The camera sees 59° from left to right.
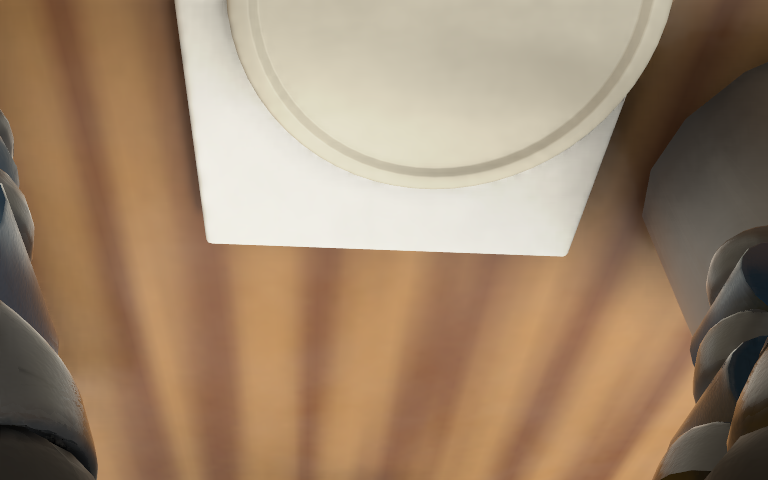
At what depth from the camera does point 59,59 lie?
0.623ft

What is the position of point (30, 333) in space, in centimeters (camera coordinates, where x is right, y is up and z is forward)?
(-3.7, -1.0, 7.1)

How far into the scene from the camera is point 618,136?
8.40 inches

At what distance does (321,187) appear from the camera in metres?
0.20

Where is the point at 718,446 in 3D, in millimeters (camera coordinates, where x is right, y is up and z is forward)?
(42, -26, 85)

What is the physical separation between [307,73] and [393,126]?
2.7cm

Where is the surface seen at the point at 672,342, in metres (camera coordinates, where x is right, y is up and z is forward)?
(0.122, -0.043, 0.287)

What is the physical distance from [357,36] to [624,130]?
3.76 inches

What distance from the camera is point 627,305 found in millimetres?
269

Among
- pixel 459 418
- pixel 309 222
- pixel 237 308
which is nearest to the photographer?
pixel 309 222

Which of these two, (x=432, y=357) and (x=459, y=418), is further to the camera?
(x=459, y=418)

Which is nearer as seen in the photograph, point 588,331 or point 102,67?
point 102,67

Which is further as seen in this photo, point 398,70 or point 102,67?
point 102,67

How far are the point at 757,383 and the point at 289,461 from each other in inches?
12.23

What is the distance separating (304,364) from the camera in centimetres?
29.0

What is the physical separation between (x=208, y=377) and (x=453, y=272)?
11.9cm

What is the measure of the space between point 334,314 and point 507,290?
6.8 centimetres

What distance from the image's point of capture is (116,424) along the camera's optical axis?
1.040 ft

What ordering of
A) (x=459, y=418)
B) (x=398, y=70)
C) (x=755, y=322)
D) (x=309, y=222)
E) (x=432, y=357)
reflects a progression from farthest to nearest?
(x=459, y=418)
(x=432, y=357)
(x=309, y=222)
(x=398, y=70)
(x=755, y=322)

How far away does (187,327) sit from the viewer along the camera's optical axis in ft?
0.89

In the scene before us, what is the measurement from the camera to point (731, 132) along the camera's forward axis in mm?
192

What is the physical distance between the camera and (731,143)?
19.1 centimetres

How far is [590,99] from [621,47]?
0.01 m
